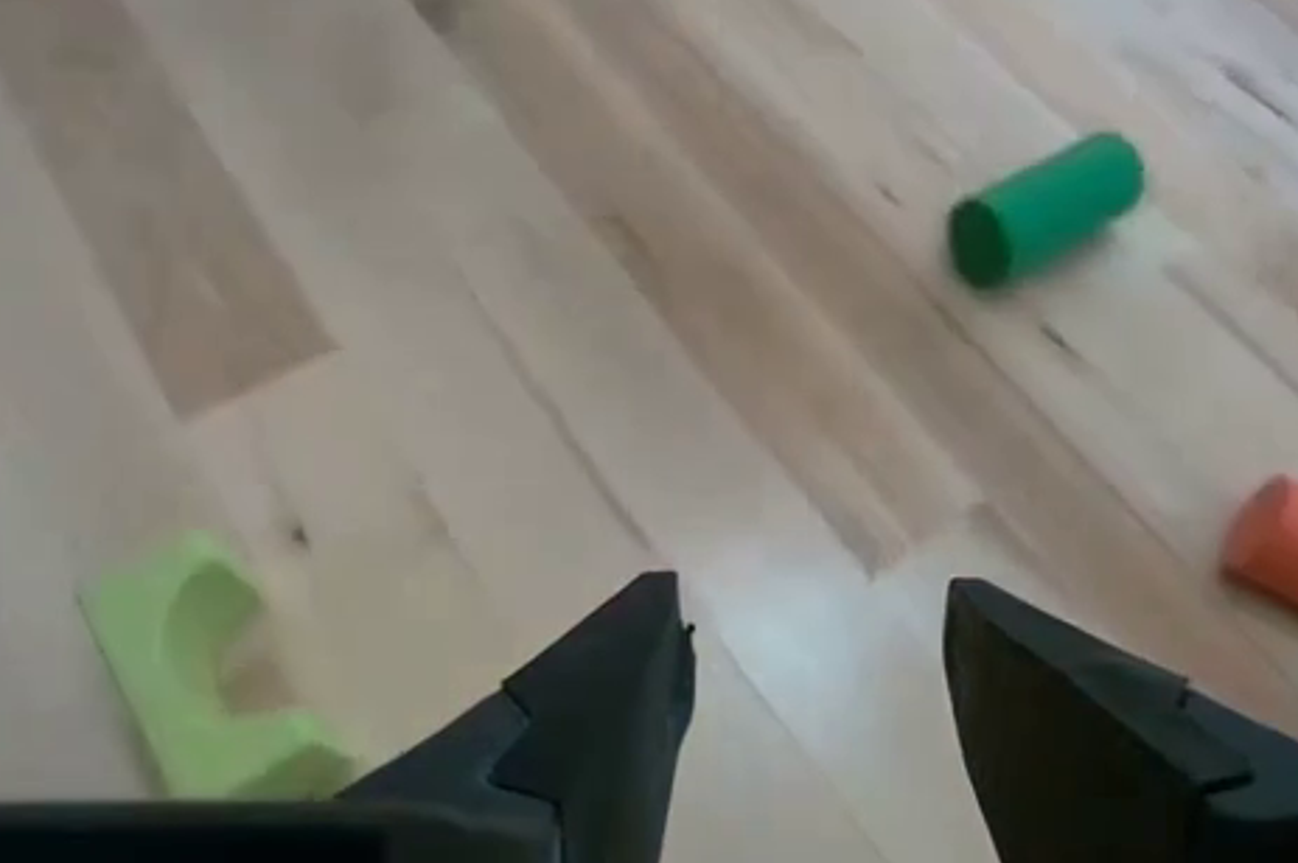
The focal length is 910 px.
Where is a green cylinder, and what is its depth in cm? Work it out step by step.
Position in the image: (1044, 211)
Edges: (954, 257), (1142, 163)
Apparent size = √((1142 - 954)² + (257 - 163)²) = 210 px
Physical size ≈ 6.8 cm
Depth = focal length · physical size / apparent size = 910 · 6.8 / 210 = 29.5 cm
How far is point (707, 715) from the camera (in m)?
0.23
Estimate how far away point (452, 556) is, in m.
0.24
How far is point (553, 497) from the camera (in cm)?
25.2
